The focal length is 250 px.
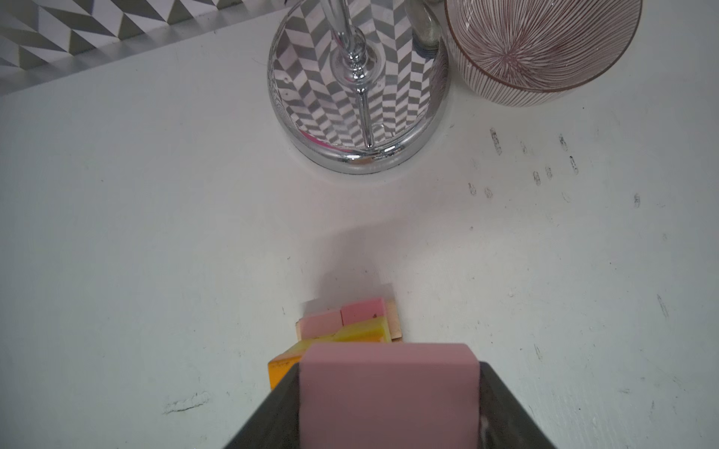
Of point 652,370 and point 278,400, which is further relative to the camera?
point 652,370

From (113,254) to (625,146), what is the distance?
0.44 meters

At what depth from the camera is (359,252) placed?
0.20 meters

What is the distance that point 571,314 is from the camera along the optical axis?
190 millimetres

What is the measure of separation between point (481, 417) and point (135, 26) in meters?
0.38

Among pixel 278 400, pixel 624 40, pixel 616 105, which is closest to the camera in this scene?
pixel 278 400

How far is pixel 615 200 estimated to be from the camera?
0.642 feet

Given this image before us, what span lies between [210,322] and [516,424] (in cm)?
22.9

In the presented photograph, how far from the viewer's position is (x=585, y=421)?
0.18 meters

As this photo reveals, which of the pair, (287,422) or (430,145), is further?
(430,145)

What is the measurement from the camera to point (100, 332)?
0.689ft

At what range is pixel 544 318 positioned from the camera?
0.19 metres

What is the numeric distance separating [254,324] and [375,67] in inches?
8.51

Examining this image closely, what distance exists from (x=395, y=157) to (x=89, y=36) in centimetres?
29.6

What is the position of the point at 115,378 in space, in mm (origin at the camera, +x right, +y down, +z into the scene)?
(-224, 106, 205)

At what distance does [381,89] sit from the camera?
0.20 m

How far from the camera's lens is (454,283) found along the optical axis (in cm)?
19.7

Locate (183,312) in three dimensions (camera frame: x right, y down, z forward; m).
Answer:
(-0.170, 0.057, 0.208)

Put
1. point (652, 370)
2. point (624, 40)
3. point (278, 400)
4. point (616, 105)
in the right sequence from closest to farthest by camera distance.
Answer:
1. point (278, 400)
2. point (624, 40)
3. point (652, 370)
4. point (616, 105)

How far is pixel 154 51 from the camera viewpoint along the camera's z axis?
238mm

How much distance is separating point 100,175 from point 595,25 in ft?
1.34

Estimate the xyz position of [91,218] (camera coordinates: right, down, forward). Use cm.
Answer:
(-26.1, -1.8, 22.2)

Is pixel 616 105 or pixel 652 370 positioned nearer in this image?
pixel 652 370
